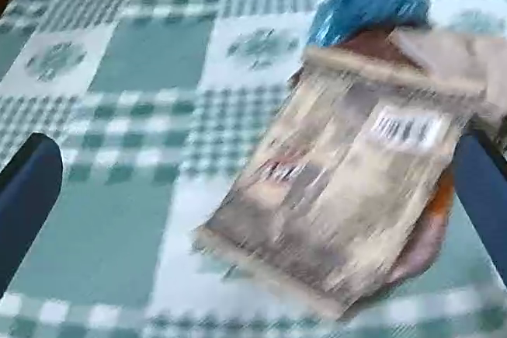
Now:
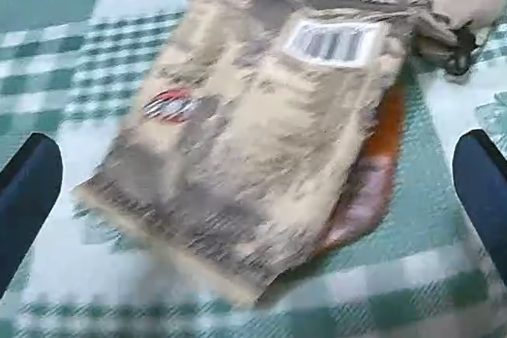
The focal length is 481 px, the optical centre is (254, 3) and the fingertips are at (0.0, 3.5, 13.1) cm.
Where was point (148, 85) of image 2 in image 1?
[259, 153]
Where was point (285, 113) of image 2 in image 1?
[369, 181]
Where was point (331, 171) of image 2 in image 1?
[402, 225]
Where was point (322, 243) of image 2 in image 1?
[389, 278]
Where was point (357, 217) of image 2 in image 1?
[415, 260]
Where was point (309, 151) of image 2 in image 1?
[386, 210]
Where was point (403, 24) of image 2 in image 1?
[462, 116]
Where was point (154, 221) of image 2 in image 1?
[261, 257]
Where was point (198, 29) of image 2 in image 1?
[300, 110]
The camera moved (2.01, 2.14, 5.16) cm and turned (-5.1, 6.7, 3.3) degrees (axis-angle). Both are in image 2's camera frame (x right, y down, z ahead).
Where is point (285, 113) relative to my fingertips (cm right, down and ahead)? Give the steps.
Match in image 1: (369, 181)
Lens distortion: too large to triangulate
Estimated depth ≈ 15.4 cm
Right of the camera = (x - centre x) * depth / focal length = (285 - 254) * 15.4 / 481 = 1.0 cm
Down from the camera = (y - centre y) * depth / focal length = (113 - 3) * 15.4 / 481 = 3.5 cm
Offset = (right, down, depth) - fingertips = (1.0, 3.5, 15.4) - (0.0, 3.5, 13.1) = (1.0, 0.0, 2.3) cm
Would the fingertips close on that exact spot? no
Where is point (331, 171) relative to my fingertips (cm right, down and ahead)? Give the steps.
Match in image 1: (402, 225)
Lens distortion: too large to triangulate
Estimated depth ≈ 13.6 cm
Right of the camera ≈ 2.3 cm
Down from the camera ≈ 5.0 cm
Offset = (right, down, depth) - fingertips = (2.3, 5.0, 13.6) - (0.0, 3.5, 13.1) = (2.3, 1.5, 0.5) cm
Would the fingertips close on that exact spot? maybe
